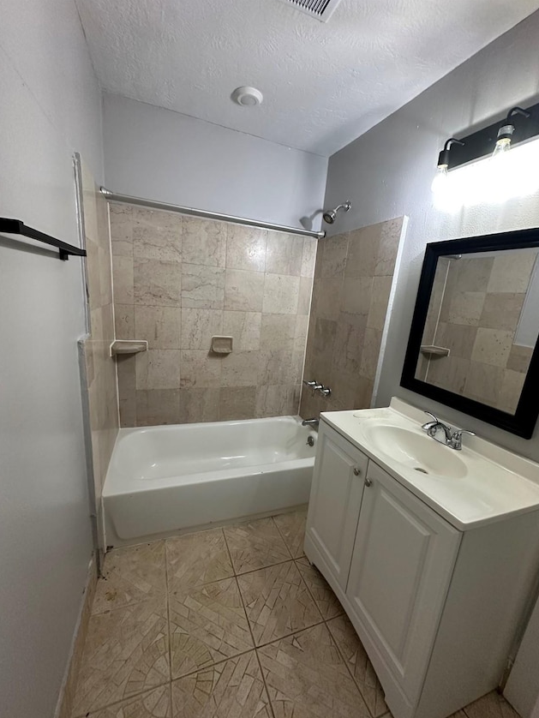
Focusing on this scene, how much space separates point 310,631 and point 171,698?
0.58 metres

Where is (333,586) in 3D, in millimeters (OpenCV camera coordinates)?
(297, 1047, 1311)

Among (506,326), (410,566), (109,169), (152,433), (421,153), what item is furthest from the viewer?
(152,433)

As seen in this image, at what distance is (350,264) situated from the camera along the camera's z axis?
1906mm

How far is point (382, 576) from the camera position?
1.03 metres

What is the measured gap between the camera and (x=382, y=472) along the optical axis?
1.03 metres

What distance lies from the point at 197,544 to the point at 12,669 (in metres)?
1.09

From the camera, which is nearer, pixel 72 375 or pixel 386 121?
pixel 72 375

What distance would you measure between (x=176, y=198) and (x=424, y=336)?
174 cm

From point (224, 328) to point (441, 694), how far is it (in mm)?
2052

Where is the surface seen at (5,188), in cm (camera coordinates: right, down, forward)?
(-57, -37, 63)

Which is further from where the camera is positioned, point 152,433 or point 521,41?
point 152,433

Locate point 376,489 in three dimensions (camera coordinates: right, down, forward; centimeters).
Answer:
(40, 49, 107)

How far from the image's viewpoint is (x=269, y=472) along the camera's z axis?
70.2 inches

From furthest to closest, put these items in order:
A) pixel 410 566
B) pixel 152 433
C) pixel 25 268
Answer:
pixel 152 433 → pixel 410 566 → pixel 25 268

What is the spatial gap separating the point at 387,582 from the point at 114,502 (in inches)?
51.8

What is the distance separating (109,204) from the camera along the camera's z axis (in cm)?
179

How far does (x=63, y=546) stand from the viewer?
957 mm

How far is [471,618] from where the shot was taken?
2.90ft

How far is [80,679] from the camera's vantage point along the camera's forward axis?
105 centimetres

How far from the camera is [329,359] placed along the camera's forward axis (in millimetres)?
2134

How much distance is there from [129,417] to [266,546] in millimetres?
1309

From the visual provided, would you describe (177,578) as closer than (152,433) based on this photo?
Yes
